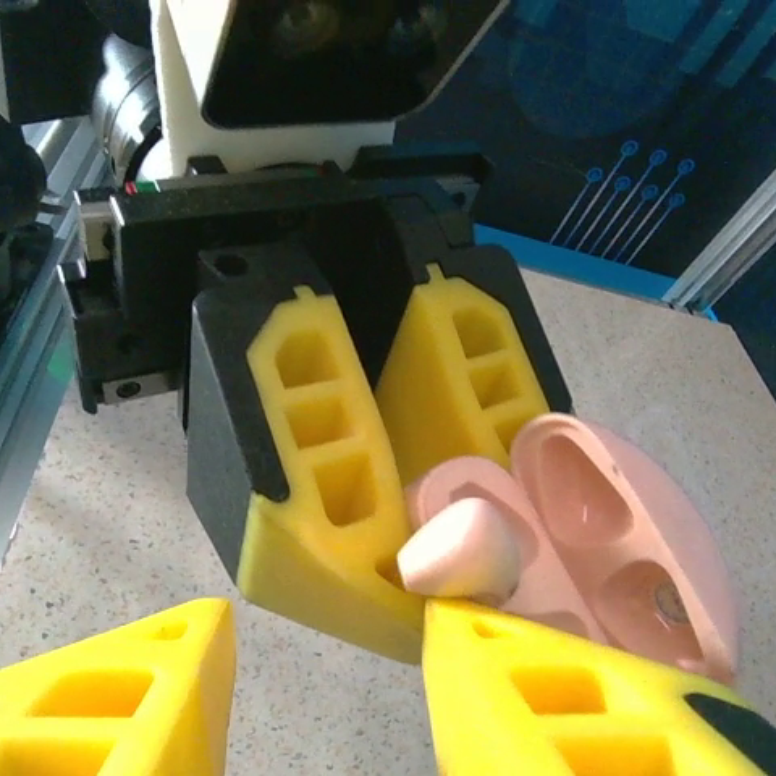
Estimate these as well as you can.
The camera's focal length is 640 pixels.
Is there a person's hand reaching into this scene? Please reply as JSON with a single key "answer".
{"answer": "no"}
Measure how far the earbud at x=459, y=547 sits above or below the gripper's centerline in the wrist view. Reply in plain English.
In the eye-in-hand camera, the up/down gap between the gripper's aim and the earbud at x=459, y=547 is 1.7 cm up.
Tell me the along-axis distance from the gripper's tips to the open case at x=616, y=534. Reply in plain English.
The approach-axis offset between the TCP and the open case at x=616, y=534 is 0.9 cm.
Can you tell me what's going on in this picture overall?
A black robot gripper with yellow fingers is holding an open pink case, with a small pale pink piece sticking out of it. A second pair of yellow fingers comes in from the bottom of the view. Behind them are a speckled tabletop, metal rails and a dark blue panel with a light blue line design.
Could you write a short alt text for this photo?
Two robot grippers with yellow fingers meet around a small pink object above a speckled surface.
